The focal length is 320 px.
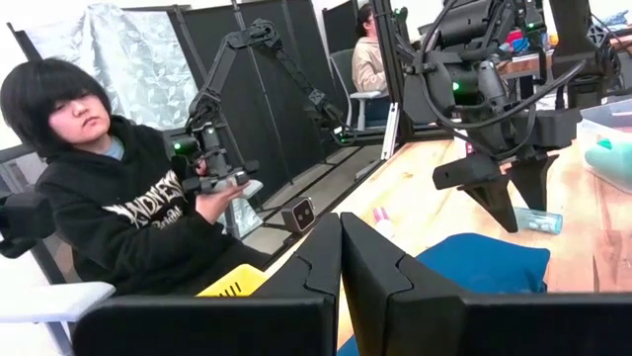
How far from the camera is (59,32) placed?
1863mm

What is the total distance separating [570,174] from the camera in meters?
0.474

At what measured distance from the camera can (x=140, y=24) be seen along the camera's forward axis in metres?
2.124

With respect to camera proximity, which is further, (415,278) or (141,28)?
(141,28)

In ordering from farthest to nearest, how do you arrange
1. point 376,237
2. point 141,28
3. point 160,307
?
point 141,28
point 376,237
point 160,307

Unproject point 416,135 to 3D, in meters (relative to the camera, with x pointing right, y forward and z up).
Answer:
(0.259, 0.814, 0.103)

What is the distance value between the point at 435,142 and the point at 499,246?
508 millimetres

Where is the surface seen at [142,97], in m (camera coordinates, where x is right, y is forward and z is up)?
(-1.144, 2.126, 0.528)

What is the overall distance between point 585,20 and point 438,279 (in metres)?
0.690

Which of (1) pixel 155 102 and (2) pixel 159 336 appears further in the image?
(1) pixel 155 102

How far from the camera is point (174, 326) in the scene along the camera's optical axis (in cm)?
3.4

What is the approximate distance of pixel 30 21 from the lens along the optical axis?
178.2cm

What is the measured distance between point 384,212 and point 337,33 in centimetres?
343.3

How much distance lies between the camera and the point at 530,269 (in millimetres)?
277

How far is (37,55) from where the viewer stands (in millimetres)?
1829

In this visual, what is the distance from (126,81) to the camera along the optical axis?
2051 millimetres

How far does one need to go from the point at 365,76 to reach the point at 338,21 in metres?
1.963

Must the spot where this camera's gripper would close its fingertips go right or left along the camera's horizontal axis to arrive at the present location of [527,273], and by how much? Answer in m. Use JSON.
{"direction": "right", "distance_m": 0.176}

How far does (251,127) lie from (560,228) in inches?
109.81

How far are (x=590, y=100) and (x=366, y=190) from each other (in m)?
0.445

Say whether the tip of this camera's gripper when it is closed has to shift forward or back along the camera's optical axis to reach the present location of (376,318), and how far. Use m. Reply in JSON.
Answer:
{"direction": "back", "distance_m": 0.041}

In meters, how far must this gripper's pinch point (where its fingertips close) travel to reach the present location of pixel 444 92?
0.286

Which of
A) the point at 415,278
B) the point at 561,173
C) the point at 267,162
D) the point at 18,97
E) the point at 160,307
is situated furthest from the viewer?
the point at 267,162

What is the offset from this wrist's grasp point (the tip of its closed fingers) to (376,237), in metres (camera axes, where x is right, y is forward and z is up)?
(0.006, -0.025, 0.003)

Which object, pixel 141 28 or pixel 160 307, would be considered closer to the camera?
pixel 160 307

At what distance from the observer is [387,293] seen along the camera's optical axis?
2.38 inches

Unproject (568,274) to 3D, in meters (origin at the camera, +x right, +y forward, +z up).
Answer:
(0.250, 0.312, -0.096)
